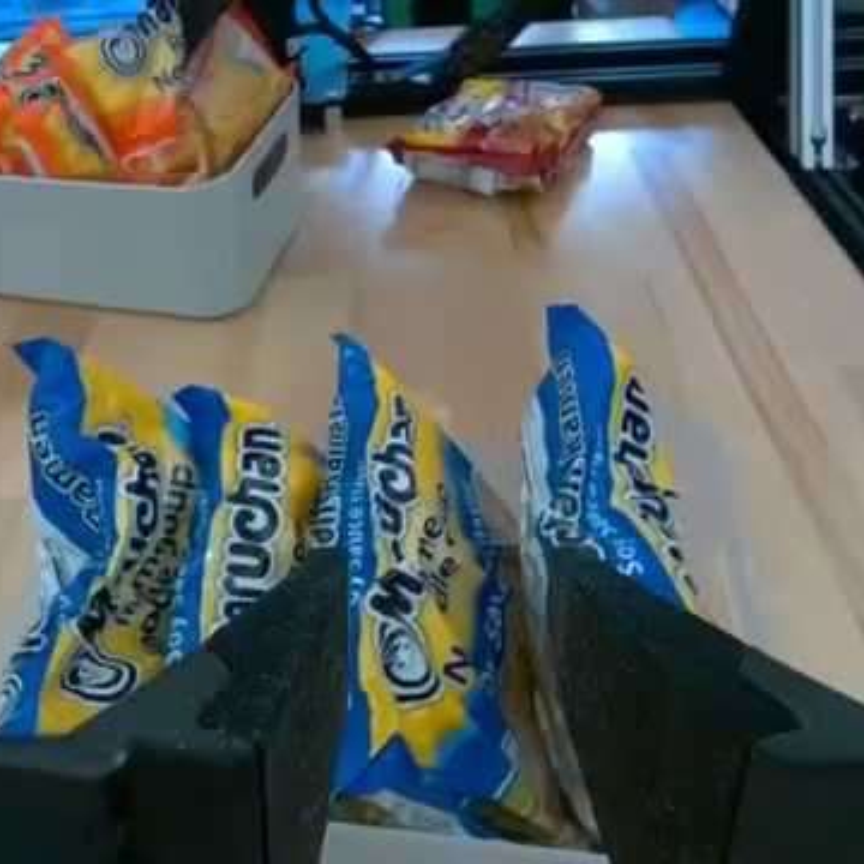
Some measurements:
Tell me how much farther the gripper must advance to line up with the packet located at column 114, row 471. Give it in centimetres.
9.1 cm.
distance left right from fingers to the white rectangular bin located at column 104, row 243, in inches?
5.8 in to the left.
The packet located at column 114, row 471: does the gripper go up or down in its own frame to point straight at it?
Down.
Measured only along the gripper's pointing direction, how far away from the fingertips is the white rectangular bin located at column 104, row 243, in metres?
0.306 m.
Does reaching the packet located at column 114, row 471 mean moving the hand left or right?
Left.
